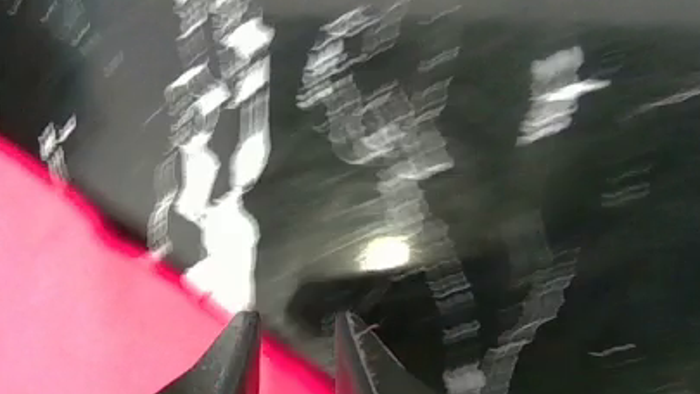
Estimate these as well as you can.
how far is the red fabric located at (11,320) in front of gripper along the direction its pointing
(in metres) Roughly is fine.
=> 0.03 m.
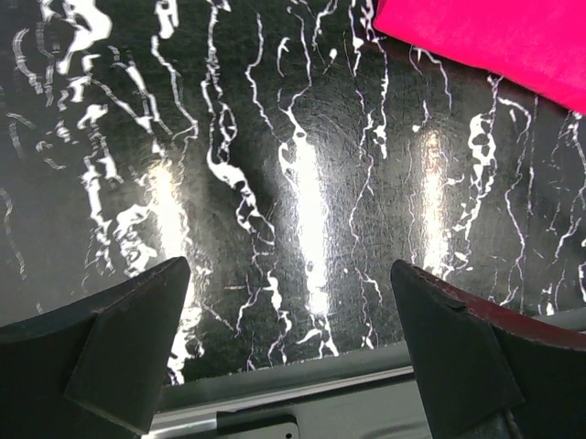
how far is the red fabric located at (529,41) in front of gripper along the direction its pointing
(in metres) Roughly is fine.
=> 0.20 m.
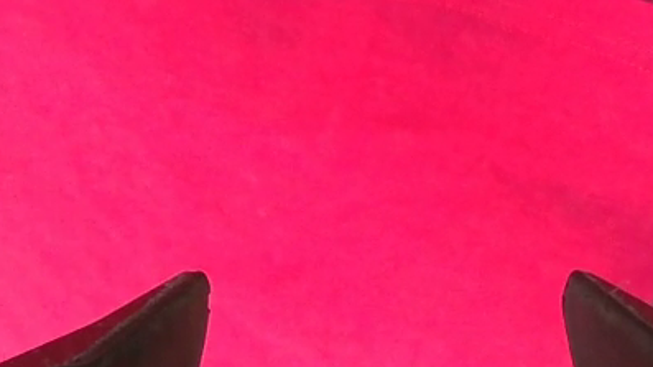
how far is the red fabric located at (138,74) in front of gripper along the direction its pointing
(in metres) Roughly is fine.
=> 0.10 m.
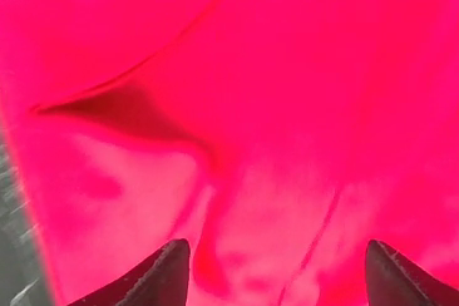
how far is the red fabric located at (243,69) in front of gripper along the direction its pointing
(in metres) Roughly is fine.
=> 0.08 m.
